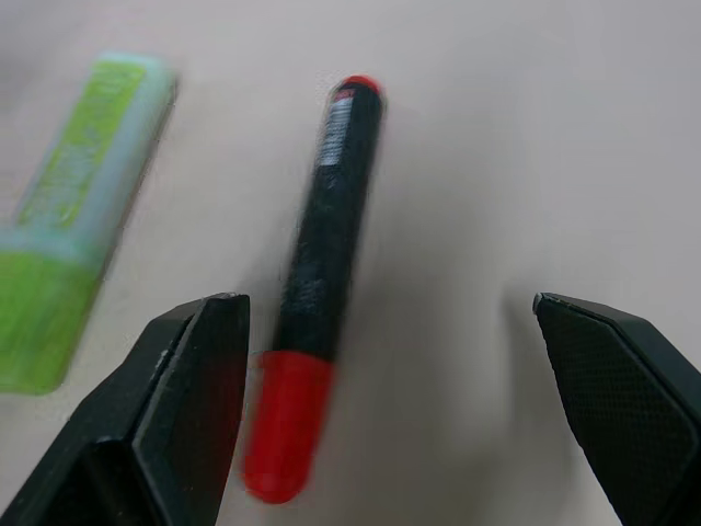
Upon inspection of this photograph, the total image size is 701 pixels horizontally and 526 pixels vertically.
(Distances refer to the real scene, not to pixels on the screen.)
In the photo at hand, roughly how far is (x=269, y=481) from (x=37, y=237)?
0.08 meters

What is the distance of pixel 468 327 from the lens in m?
0.11

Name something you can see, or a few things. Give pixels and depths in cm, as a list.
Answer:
- slim black-barrelled red marker [318,275]: 10.3 cm

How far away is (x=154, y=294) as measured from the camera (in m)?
0.11

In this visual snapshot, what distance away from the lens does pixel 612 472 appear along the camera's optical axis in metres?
0.07

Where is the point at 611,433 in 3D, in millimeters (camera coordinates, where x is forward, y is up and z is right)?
(72, -29, 45)

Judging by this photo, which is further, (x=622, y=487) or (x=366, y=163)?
(x=366, y=163)

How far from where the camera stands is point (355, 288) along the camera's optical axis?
111 millimetres

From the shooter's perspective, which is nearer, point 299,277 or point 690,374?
point 690,374

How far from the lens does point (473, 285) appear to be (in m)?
0.11

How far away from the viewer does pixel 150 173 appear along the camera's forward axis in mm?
123

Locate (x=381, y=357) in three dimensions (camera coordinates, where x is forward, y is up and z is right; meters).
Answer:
(0.104, -0.023, 0.009)

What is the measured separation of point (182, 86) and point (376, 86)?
6.2cm

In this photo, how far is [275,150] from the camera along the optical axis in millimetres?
129

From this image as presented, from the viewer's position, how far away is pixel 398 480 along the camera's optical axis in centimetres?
9.2

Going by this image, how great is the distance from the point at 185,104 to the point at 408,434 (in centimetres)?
11.6

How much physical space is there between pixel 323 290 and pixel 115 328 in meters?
0.05
